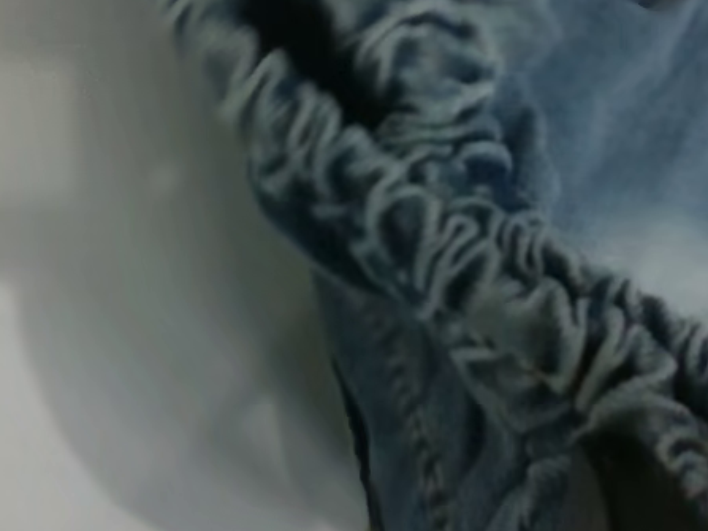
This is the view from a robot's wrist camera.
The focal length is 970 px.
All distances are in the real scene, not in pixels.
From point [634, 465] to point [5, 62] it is 13.2 centimetres.
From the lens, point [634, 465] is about 11.7 centimetres away.
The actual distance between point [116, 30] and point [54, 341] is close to 6.7 centimetres.
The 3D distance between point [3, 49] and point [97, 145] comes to 2.8 centimetres.
